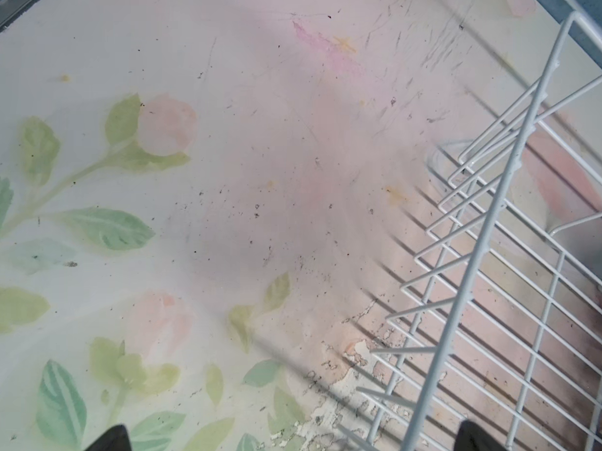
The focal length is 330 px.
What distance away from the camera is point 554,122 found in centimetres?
38.9

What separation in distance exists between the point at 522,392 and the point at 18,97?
44.6 cm

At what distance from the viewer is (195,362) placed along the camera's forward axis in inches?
8.33

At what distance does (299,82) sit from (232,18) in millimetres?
73

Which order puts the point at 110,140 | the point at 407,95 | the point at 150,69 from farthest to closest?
1. the point at 407,95
2. the point at 150,69
3. the point at 110,140

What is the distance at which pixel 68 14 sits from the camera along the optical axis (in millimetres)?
238

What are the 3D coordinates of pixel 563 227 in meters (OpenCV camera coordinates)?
(0.272, 0.004, 0.351)

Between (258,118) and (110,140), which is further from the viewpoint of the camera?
(258,118)

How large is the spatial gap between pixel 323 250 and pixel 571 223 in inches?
11.09

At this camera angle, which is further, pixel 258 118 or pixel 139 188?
pixel 258 118

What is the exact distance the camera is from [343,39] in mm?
315

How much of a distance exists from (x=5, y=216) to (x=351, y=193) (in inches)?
9.42

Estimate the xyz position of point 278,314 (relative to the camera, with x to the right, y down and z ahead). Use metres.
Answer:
(-0.017, 0.062, 0.237)

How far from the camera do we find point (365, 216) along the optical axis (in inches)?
11.01

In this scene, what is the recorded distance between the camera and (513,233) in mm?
327

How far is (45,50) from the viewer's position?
22.8cm

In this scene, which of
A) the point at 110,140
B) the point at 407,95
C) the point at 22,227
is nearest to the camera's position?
the point at 22,227

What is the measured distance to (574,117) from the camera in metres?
0.403

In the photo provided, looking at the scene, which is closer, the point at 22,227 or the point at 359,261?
the point at 22,227

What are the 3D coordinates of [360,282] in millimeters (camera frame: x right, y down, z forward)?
(47, 44, 265)

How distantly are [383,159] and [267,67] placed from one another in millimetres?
124

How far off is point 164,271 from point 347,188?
0.156 m

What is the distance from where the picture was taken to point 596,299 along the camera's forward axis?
0.350 metres
